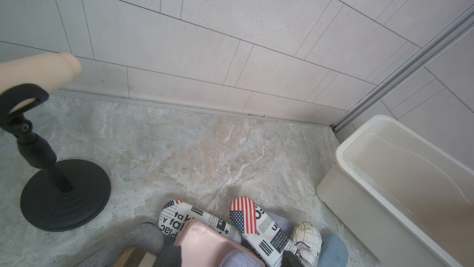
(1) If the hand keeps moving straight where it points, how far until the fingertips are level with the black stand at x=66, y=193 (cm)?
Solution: Approximately 16.2 centimetres.
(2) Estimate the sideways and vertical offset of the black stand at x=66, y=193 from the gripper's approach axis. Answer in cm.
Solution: It's 26.3 centimetres left and 10.0 centimetres down in the gripper's frame.
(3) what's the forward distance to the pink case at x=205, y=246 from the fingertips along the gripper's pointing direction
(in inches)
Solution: 5.1 inches or so.
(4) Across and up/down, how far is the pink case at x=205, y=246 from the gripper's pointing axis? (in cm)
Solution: The sideways and vertical offset from the gripper's axis to the pink case at x=205, y=246 is 4.4 centimetres left and 17.2 centimetres down.
